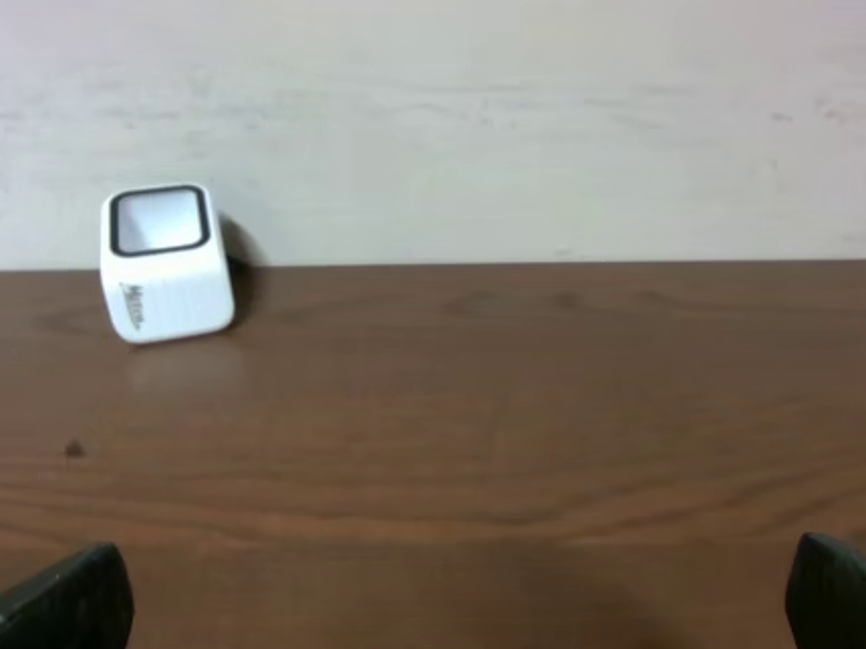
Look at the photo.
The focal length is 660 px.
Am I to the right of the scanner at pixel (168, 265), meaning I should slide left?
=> yes
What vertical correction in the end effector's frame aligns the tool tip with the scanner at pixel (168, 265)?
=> 6.3 cm down
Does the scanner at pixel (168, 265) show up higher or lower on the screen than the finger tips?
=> higher
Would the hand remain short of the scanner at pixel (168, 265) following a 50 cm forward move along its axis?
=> no
